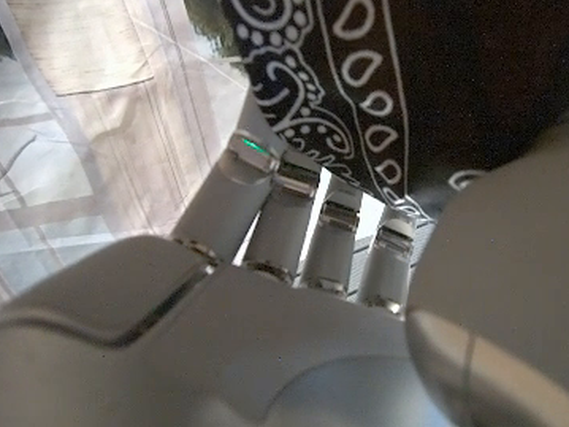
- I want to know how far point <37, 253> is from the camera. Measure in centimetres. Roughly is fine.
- about 62 cm
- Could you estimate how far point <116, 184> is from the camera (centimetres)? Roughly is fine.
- about 57 cm
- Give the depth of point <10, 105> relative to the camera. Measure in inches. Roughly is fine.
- about 20 in
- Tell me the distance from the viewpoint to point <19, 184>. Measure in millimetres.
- about 571 mm
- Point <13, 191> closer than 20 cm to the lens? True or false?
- false
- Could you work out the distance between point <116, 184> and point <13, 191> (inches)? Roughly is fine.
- about 5 in
